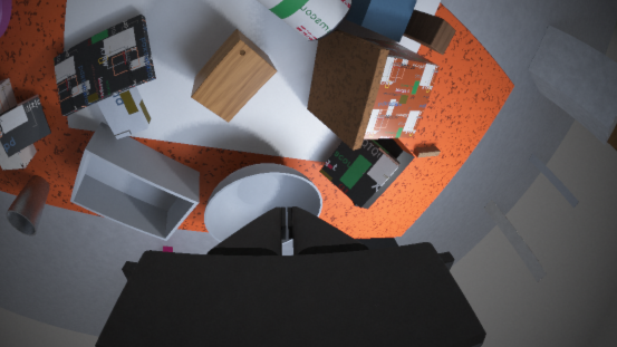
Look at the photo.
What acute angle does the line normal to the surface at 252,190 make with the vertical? 0°.
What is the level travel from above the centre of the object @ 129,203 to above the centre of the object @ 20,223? 20.4 cm.
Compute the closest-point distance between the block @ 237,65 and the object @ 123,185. 11.7 cm.
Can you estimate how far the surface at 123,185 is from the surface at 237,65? 26.4 cm.
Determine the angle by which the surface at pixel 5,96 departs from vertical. 0°.
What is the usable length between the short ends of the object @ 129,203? 15.0 cm.
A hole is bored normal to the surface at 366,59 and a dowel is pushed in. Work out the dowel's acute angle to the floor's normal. 75°.
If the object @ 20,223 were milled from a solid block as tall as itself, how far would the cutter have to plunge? 8.3 cm.
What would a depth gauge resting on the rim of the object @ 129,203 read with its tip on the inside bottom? 5.5 cm.
